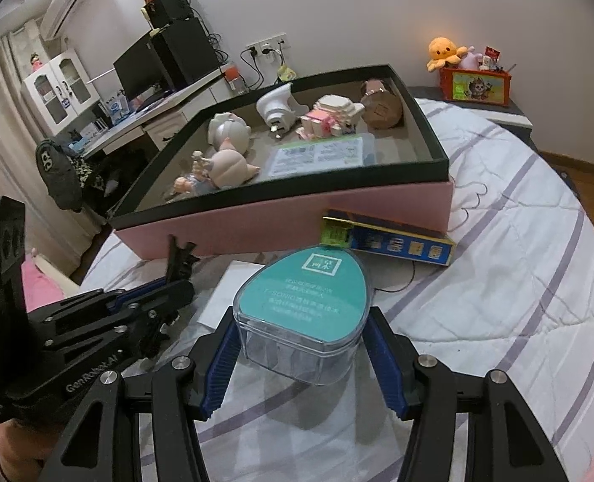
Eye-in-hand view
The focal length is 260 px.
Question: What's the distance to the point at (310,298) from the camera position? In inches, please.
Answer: Approximately 4.0 in.

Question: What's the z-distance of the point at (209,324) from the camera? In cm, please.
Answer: I'd say 14.3 cm.

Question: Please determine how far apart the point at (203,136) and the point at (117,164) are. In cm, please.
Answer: Just about 173.3 cm.

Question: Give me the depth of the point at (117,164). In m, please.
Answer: Somewhere near 1.534 m.

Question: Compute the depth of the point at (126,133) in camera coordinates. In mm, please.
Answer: Looks like 1146 mm.

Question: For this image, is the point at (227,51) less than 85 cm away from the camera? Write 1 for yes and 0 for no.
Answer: 0

